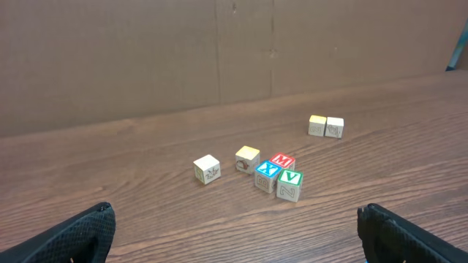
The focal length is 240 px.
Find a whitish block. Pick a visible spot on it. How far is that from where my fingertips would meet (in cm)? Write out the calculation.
Where the fingertips would meet: pixel (232, 216), depth ≈ 9.5 cm
Whitish block: pixel (207, 164), depth ≈ 36.2 cm
Forward = object depth - fingertip depth = 36.2 - 9.5 = 26.7 cm
Right of the fingertips ≈ -4.1 cm
Down from the fingertips ≈ 1.5 cm
Distance = √(forward² + right² + down²) = √(26.7² + (-4.1)² + 1.5²) = 27.1 cm
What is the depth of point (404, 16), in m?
0.688
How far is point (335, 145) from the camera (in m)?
0.447
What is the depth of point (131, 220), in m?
0.310
